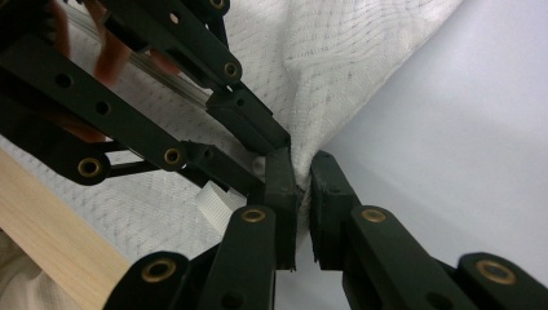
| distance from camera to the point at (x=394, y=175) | 14 centimeters |
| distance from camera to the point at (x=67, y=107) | 7 centimeters |
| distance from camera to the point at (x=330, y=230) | 7 centimeters |
